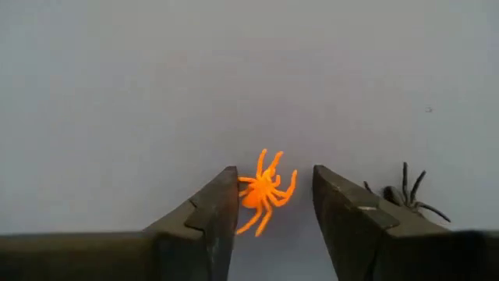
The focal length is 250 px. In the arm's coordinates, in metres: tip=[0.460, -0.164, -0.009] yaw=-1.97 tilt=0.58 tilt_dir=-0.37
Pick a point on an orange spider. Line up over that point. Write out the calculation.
Orange spider: pixel (266, 188)
Where the gripper would land: (273, 183)
Offset right in the picture ≈ -0.003 m
Offset up in the picture ≈ -0.002 m
Picture right, in the arm's axes = (cos(yaw), sin(yaw)) = (cos(-1.97), sin(-1.97)) = (-0.389, -0.921)
Picture up, in the arm's axes = (-sin(yaw), cos(yaw)) = (0.921, -0.389)
Move = offset right × picture right + offset up × picture up = -0.003 × (-0.389, -0.921) + (-0.002) × (0.921, -0.389) = (-0.001, 0.004) m
New position = tip + move = (0.460, -0.164) + (-0.001, 0.004) = (0.459, -0.160) m
Distance to move = √((-0.001)² + 0.004²) = 0.004 m
Lined up before the move (within 0.02 m)? 0.004 < 0.02, so yes
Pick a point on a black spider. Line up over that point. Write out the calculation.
Black spider: pixel (405, 194)
Where the gripper would land: (273, 183)
Offset right in the picture ≈ 0.052 m
Offset up in the picture ≈ -0.005 m
Picture right, in the arm's axes = (cos(yaw), sin(yaw)) = (cos(-1.97), sin(-1.97)) = (-0.389, -0.921)
Picture up, in the arm's axes = (-sin(yaw), cos(yaw)) = (0.921, -0.389)
Move = offset right × picture right + offset up × picture up = 0.052 × (-0.389, -0.921) + (-0.005) × (0.921, -0.389) = (-0.025, -0.046) m
New position = tip + move = (0.460, -0.164) + (-0.025, -0.046) = (0.435, -0.210) m
Distance to move = √((-0.025)² + (-0.046)²) = 0.052 m
Lined up before the move (within 0.02 m)? 0.052 ≥ 0.02, so no
